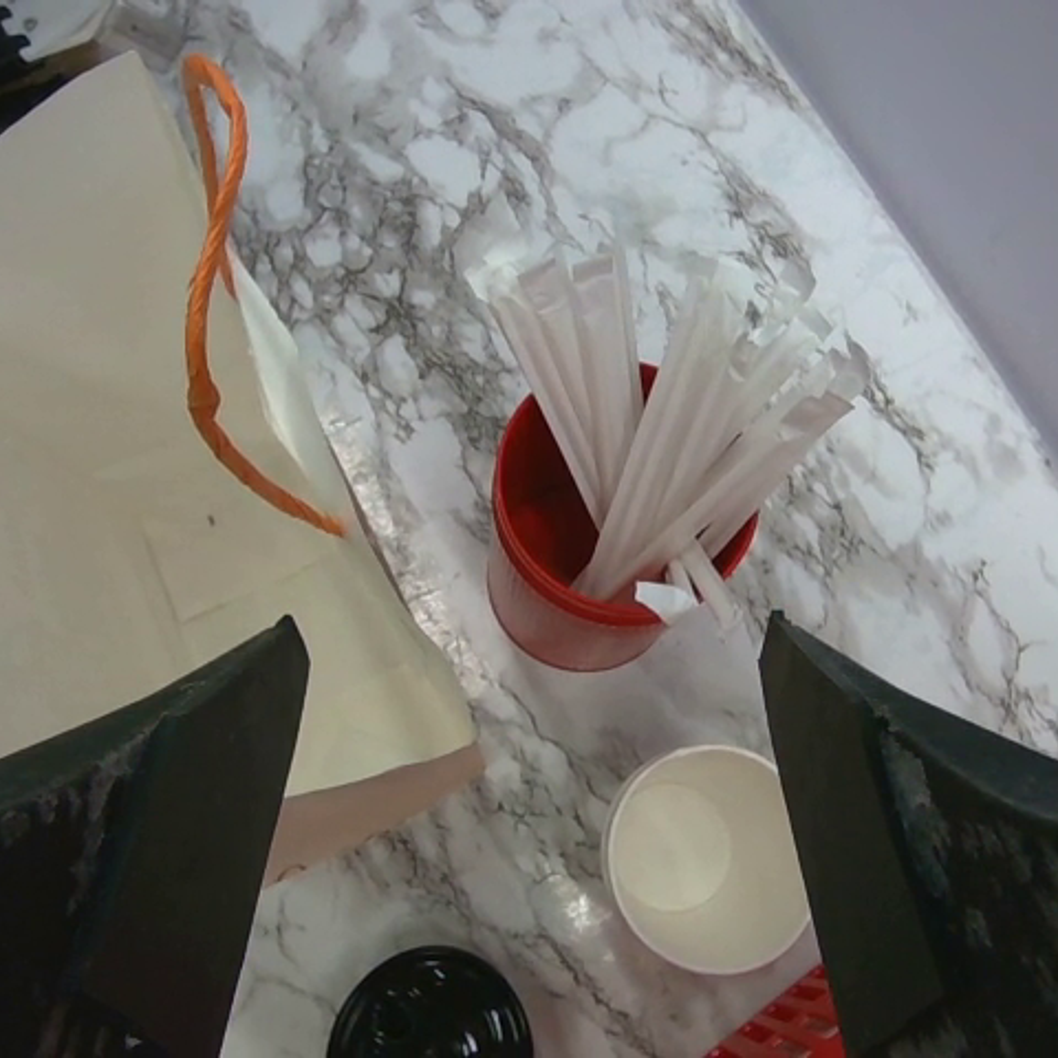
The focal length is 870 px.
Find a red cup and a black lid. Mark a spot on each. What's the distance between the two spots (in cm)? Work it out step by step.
Red cup: pixel (527, 512), depth ≈ 46.0 cm
Black lid: pixel (435, 1001), depth ≈ 38.6 cm
Difference in the image plane ≈ 22.5 cm
Depth difference = 46.0 - 38.6 = 7.4 cm
Straight-line distance = √(difference in the image plane² + depth difference²) = √(22.5² + 7.4²) = 23.7 cm
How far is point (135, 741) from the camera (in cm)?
9.4
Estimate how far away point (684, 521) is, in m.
0.34
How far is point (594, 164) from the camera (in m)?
0.57
